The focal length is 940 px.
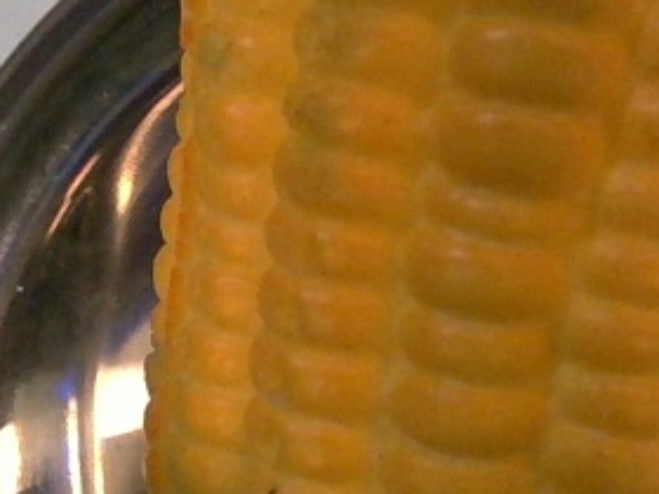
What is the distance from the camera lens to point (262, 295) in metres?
0.063

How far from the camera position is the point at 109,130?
178 mm

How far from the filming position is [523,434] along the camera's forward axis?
5.9 centimetres

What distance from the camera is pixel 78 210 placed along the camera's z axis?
0.612 ft

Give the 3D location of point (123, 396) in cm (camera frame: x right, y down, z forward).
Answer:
(-4.3, 3.2, 19.6)

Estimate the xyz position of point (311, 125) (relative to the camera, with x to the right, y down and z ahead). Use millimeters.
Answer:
(-1, -8, 61)

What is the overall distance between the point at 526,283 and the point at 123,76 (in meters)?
0.128

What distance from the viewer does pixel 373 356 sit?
0.200 ft

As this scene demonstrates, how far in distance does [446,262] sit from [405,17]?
0.61 inches

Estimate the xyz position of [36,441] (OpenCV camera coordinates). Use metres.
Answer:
(-0.062, 0.041, 0.197)

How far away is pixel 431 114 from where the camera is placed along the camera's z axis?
5.9 cm

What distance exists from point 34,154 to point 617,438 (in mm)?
147

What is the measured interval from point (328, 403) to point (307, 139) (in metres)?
0.017

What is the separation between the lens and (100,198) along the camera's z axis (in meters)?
0.185

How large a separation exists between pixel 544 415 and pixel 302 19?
30 mm

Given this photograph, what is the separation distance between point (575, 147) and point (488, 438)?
19mm

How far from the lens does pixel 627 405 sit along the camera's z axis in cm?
5.9

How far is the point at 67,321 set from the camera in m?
0.194
